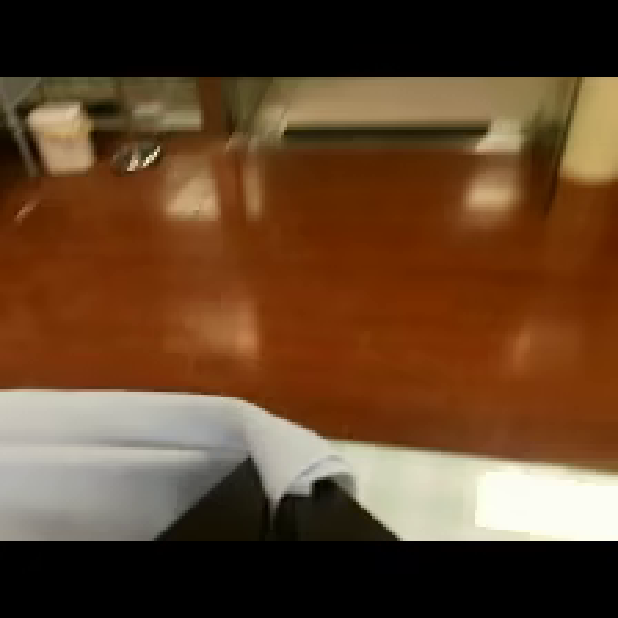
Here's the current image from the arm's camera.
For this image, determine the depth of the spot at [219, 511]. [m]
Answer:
0.145 m
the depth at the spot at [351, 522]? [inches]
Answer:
5.5 in
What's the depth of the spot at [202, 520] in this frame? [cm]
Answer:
14.0 cm
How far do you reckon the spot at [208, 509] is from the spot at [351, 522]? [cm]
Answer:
3.3 cm
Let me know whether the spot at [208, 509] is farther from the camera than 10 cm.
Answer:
yes
